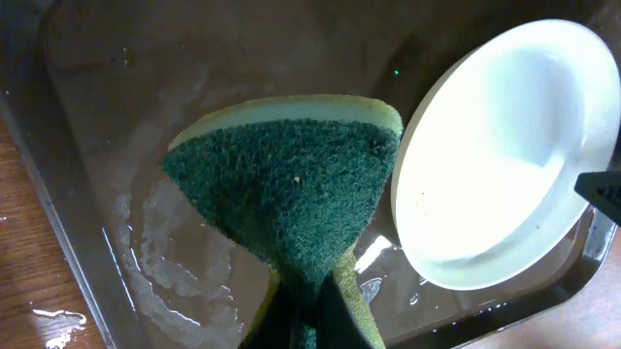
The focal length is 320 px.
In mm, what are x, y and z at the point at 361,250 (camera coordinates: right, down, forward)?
(35, 53, 222)

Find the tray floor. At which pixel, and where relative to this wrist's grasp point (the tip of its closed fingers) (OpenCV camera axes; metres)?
(146, 79), offset (-0.076, -0.078, 0.050)

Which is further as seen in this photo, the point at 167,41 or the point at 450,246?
the point at 450,246

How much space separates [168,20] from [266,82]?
0.052m

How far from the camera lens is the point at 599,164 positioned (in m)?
0.246

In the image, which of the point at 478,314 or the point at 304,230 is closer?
the point at 304,230

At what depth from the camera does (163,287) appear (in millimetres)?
184

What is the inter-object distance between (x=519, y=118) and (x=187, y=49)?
22.0cm

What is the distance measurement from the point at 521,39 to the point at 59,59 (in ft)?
0.796

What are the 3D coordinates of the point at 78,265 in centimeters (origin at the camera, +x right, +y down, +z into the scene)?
(-11.1, 4.3, 14.9)

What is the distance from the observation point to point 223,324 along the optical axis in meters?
0.207

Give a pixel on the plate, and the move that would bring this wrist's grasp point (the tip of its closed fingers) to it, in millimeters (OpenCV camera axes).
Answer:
[505,145], offset (141, -55, 132)

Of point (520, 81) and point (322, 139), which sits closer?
point (322, 139)

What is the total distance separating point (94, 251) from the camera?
6.18 inches

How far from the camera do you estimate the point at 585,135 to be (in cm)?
24.1

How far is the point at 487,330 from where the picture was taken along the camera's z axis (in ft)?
0.943

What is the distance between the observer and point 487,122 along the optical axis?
0.703 ft

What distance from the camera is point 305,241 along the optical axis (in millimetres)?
79

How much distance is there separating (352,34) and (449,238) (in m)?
0.169
